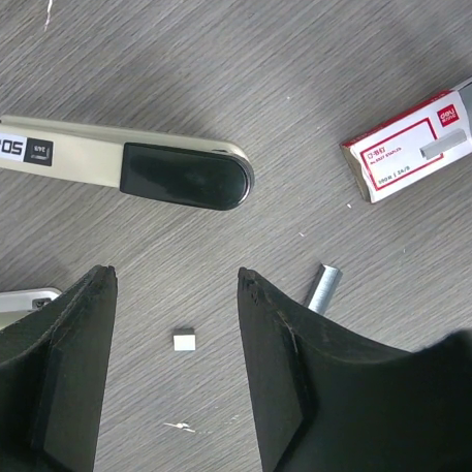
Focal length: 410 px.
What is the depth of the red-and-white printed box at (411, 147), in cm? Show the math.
Actual size ≈ 3.9 cm
Opposite edges: (396, 117), (426, 174)
Apparent size = √((426 - 396)² + (174 - 117)²) = 64 px
Distance = focal length × actual size / apparent size = 410 × 3.9 / 64 = 25.0 cm
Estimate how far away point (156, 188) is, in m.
0.199
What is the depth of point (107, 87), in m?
0.238
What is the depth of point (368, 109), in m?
0.241
